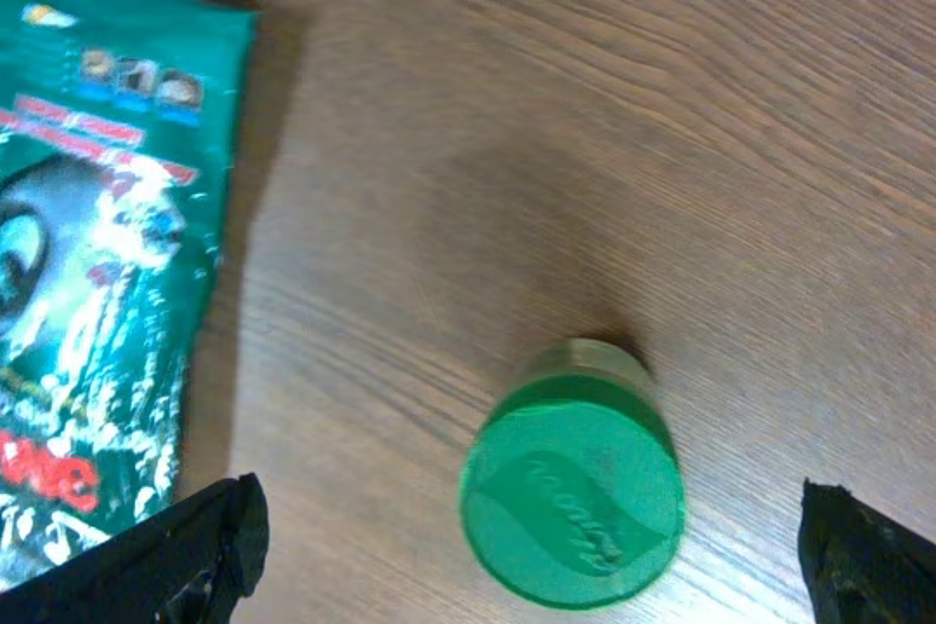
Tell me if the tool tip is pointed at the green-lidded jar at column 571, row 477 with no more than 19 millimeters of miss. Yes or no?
No
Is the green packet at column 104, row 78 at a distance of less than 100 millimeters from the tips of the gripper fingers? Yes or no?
No
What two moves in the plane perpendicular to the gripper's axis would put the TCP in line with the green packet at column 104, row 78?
167 millimeters left; 63 millimeters up
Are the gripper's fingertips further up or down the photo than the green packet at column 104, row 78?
Down
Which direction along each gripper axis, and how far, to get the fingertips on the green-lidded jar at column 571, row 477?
15 millimeters right; 37 millimeters down; 53 millimeters forward
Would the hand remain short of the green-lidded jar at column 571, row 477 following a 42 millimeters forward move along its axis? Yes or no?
Yes
